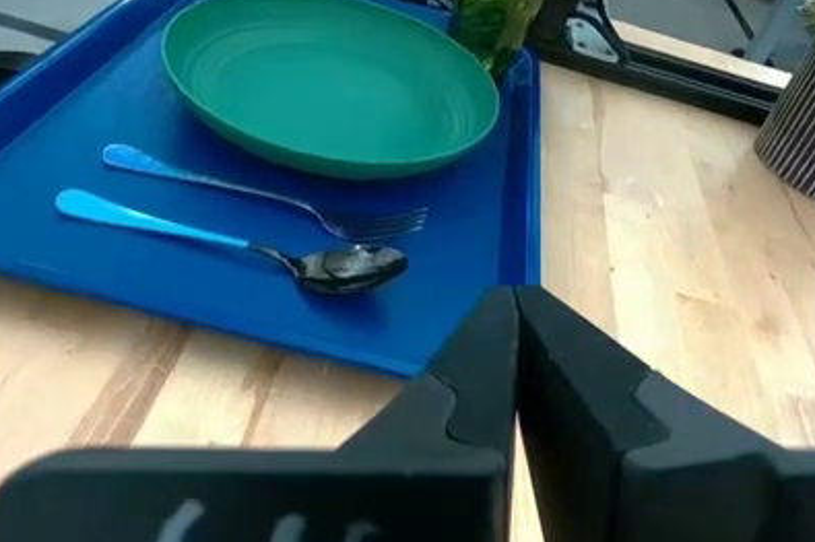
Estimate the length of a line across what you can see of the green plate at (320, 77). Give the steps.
True size ≈ 23.7 cm
Opposite edges: (163, 51), (497, 118)
Size in pixels = √((497 - 163)² + (118 - 51)²) = 341 px
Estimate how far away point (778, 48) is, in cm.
280.7
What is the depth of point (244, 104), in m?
0.473
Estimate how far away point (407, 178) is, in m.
0.469
